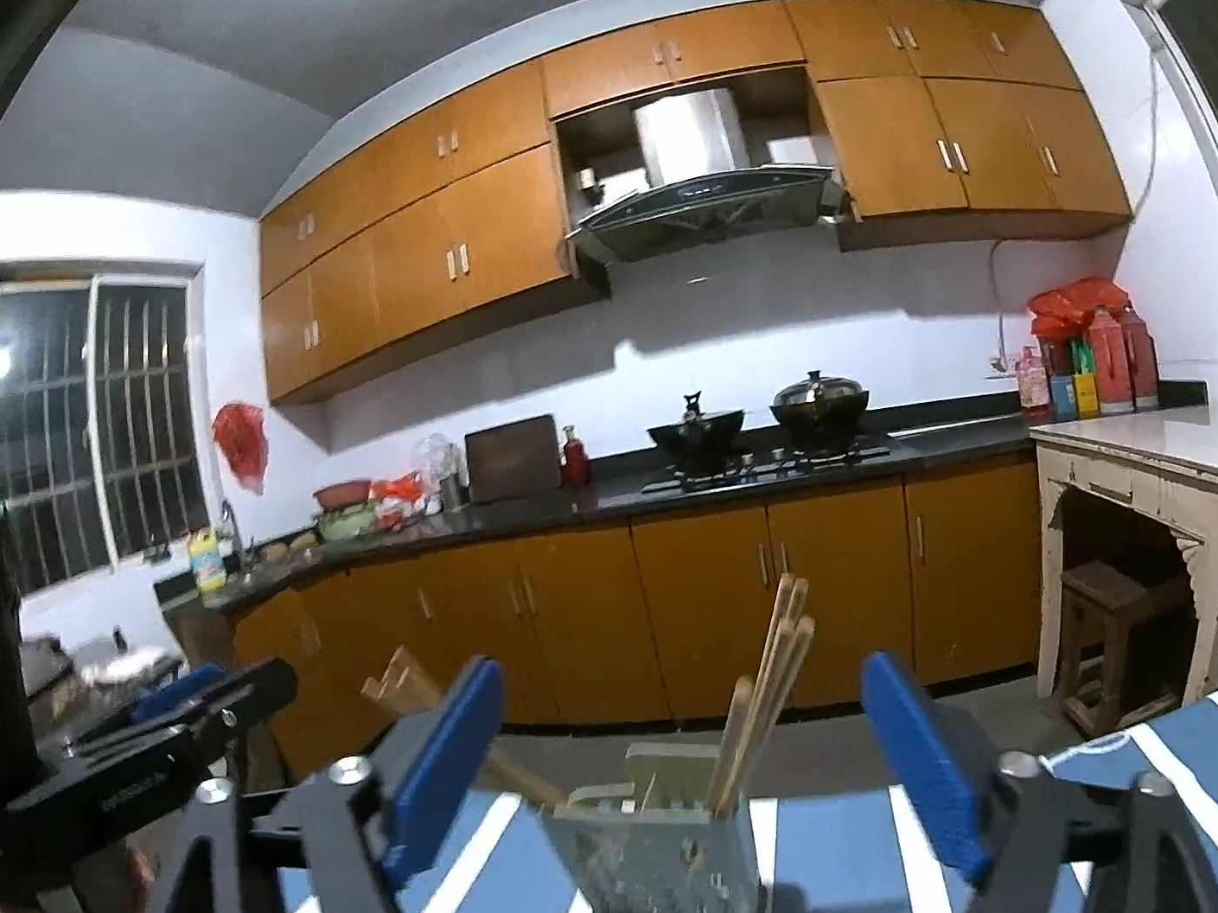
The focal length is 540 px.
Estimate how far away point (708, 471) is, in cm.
164.2
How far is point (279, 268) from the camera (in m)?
1.752
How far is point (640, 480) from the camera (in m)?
1.808
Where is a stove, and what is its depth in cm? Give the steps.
Position in the image: (784, 463)
Edges: (642, 486), (890, 445)
Size in the image = √((890 - 642)² + (486 - 445)²) = 251 px
True size ≈ 78.2 cm
Depth = focal length · true size / size in the image = 540 · 78.2 / 251 = 168.2 cm
